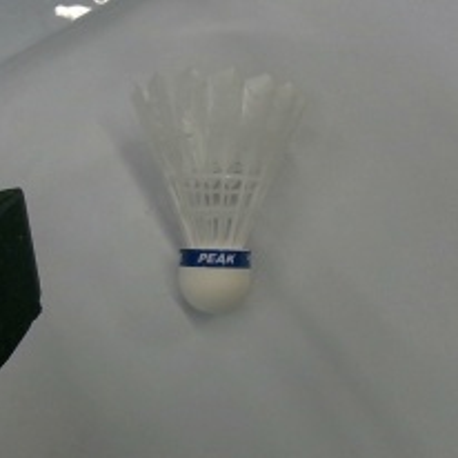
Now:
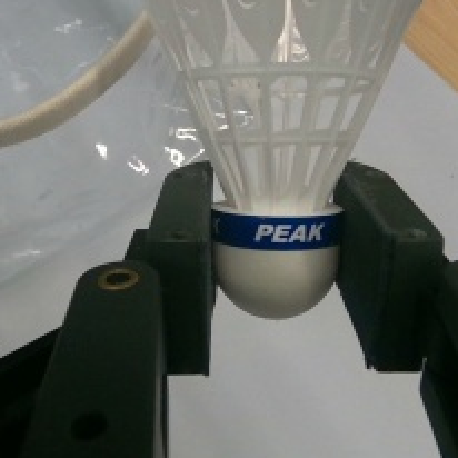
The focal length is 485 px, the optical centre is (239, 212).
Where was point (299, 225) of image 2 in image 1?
moved
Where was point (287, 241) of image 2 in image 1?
moved
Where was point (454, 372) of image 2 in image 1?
on the gripper
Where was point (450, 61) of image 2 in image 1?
out of view
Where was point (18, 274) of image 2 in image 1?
out of view
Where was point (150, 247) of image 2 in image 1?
on the gripper
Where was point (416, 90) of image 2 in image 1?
out of view
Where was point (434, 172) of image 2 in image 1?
out of view
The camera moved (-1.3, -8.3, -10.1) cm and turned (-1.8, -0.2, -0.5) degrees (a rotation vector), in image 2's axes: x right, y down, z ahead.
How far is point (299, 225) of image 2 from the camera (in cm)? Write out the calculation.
Same point in image 1: it moved, so can't triangulate
Estimated depth ≈ 9.1 cm
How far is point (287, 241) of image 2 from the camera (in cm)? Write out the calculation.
Same point in image 1: it moved, so can't triangulate
Estimated depth ≈ 9.1 cm
